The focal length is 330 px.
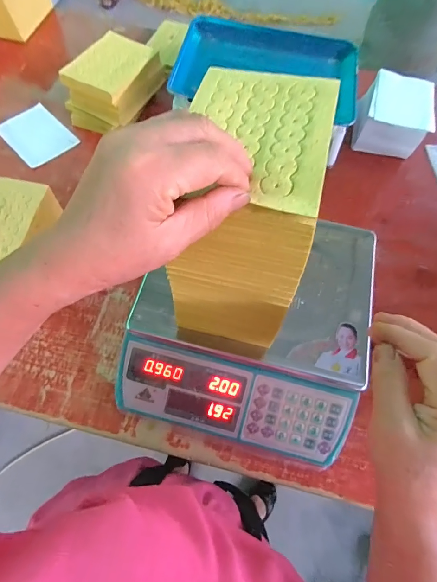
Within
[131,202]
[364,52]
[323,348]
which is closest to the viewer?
[131,202]

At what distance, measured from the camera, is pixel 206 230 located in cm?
20.0

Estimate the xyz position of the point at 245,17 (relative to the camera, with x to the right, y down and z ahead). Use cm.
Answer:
(18.0, -184.2, 221.0)

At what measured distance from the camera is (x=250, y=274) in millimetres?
275

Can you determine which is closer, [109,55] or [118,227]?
[118,227]

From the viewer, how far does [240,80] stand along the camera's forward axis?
11.26 inches

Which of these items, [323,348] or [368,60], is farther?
[368,60]

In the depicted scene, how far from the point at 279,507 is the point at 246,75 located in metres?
1.287

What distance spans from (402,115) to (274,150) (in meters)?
0.510

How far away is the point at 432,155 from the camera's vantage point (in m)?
0.670

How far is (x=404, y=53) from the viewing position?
6.493ft

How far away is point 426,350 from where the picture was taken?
0.233 meters

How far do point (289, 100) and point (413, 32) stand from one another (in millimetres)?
2310

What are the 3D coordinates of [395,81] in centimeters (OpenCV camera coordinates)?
(34.6, -40.9, 63.8)

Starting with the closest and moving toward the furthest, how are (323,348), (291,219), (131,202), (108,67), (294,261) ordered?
1. (131,202)
2. (291,219)
3. (294,261)
4. (323,348)
5. (108,67)

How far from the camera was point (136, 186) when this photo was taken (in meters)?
0.164

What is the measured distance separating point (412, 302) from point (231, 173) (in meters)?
0.475

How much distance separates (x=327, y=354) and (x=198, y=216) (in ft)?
0.900

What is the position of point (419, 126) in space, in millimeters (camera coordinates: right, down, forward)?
(361, -295, 588)

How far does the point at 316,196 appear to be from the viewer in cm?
21.6

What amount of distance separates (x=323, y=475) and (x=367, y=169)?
55.7 cm

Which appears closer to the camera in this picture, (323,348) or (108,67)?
(323,348)

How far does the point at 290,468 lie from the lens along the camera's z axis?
43.4cm
